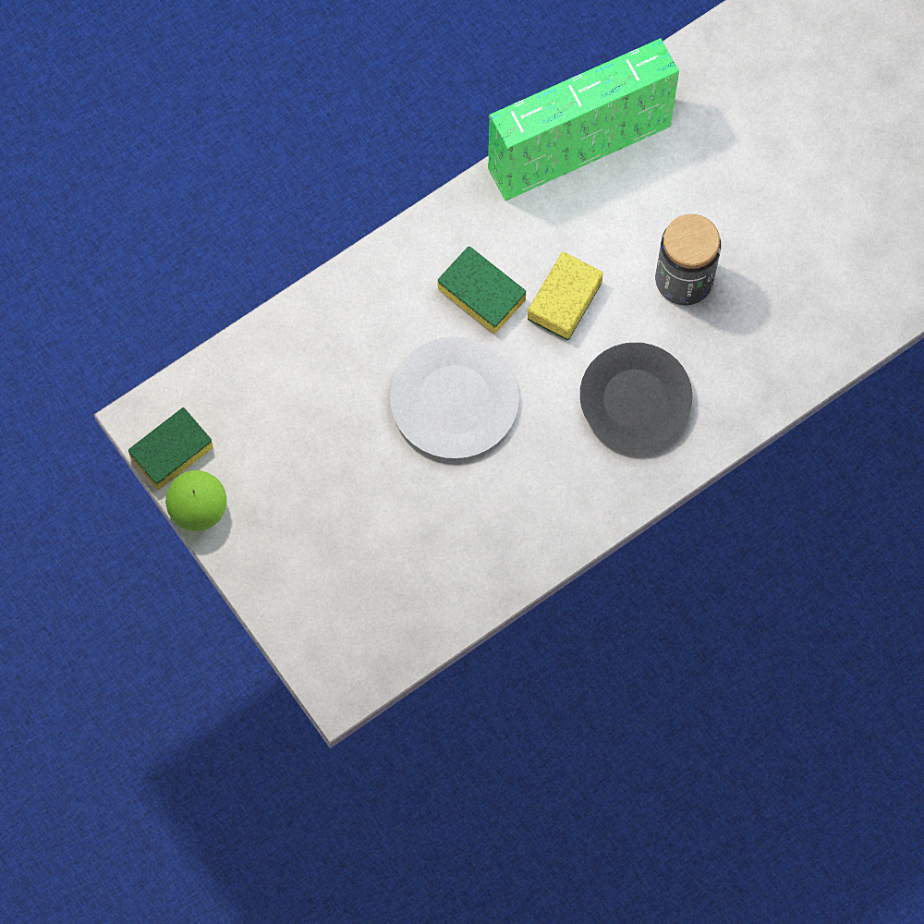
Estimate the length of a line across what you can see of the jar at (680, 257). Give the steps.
True size ≈ 7.9 cm
Endpoints: (659, 254), (717, 264)
Size in the image = √((717 - 659)² + (264 - 254)²) = 59 px
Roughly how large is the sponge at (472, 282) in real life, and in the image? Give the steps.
True size ≈ 11.1 cm
Endpoints: (451, 265), (512, 314)
Size in the image = √((512 - 451)² + (314 - 265)²) = 78 px
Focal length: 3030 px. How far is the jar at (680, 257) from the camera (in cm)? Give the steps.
Distance from the camera = focal length × true size / size in the image = 3030 × 7.9 / 59 = 405.7 cm
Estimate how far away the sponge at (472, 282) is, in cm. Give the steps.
Distance from the camera = focal length × true size / size in the image = 3030 × 11.1 / 78 = 431.2 cm
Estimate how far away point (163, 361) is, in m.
5.14
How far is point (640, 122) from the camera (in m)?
4.26
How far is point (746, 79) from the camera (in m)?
4.36
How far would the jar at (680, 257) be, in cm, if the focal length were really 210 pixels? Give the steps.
Distance from the camera = focal length × true size / size in the image = 210 × 7.9 / 59 = 28.1 cm
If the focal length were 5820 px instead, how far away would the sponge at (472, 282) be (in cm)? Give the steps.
Distance from the camera = focal length × true size / size in the image = 5820 × 11.1 / 78 = 828.2 cm
